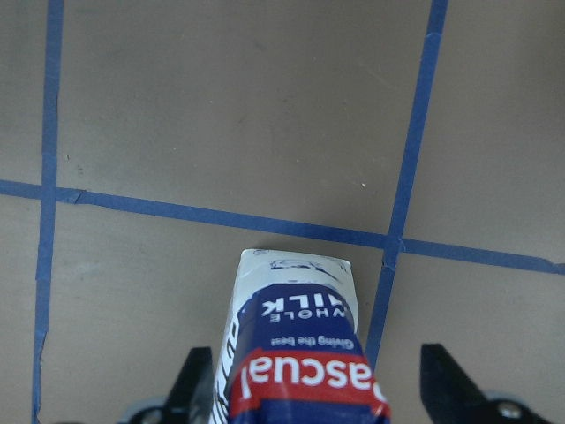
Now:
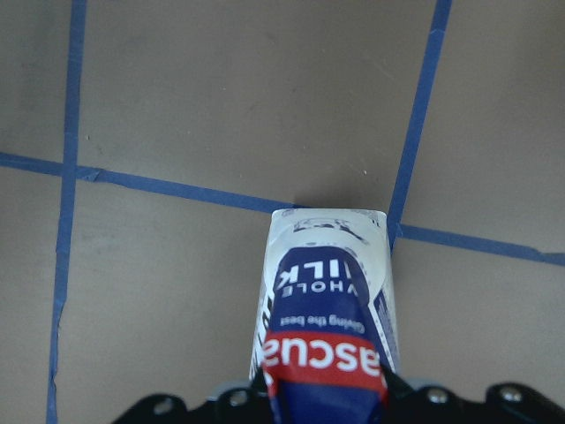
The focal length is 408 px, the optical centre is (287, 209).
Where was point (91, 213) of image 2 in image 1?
[73, 237]
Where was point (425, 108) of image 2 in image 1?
[423, 115]
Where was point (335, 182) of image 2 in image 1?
[332, 196]
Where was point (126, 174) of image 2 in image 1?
[109, 195]
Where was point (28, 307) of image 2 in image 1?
[8, 340]
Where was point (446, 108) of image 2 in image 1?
[446, 114]
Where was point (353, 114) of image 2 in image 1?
[348, 124]
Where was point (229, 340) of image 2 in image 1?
hidden
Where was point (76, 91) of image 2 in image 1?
[54, 108]
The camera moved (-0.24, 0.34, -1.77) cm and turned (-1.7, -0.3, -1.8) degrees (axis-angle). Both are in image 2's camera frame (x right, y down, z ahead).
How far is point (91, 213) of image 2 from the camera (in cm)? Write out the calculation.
In image 1: (73, 237)
Lens distortion: small
With the camera's turn undone = (73, 237) rotated by (1.7, 0.3, 1.8) degrees = (75, 218)
Parallax in x = 75 − 91 = -16 px
Pixels from centre = 75 − 287 = -212 px
Depth = (focal length × move right − pixels from centre × move ahead) ÷ parallax = (408 × (-0.24) − (-212) × (-1.77)) ÷ (-16) = (-97.92 − 375.24) ÷ (-16) = -473.16 ÷ (-16) = 29.6 cm
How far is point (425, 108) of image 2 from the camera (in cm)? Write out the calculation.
In image 1: (423, 115)
Lens distortion: small
With the camera's turn undone = (423, 115) rotated by (1.7, 0.3, 1.8) degrees = (429, 106)
Parallax in x = 429 − 425 = 4 px, too small to triangulate
Depth by eye ≈ 27.9 cm
